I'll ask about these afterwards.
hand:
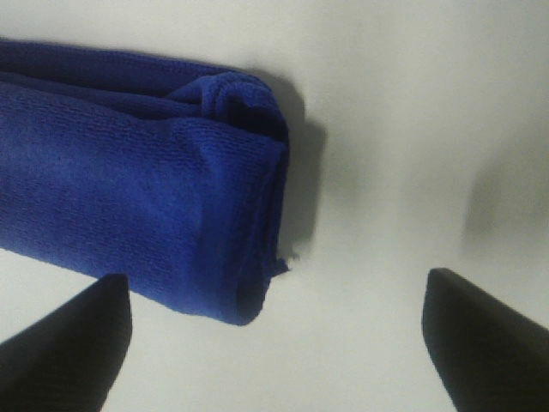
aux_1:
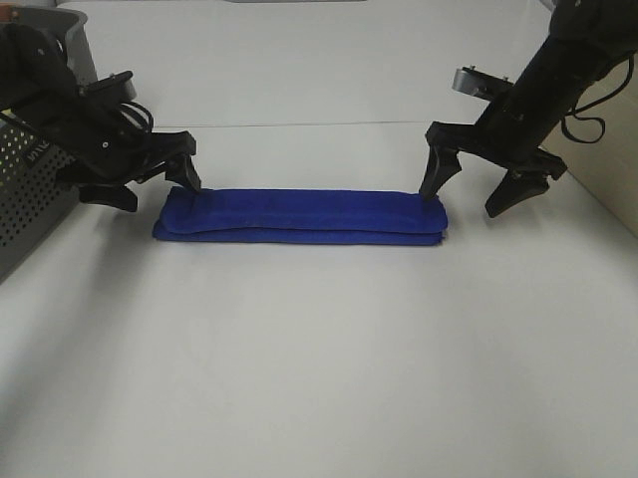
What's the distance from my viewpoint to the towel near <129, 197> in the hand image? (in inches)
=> roughly 6.0 in
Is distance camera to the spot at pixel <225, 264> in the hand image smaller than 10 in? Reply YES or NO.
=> YES
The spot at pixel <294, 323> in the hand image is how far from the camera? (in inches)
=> roughly 7.2 in
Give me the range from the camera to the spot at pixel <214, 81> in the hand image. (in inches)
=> roughly 6.0 in
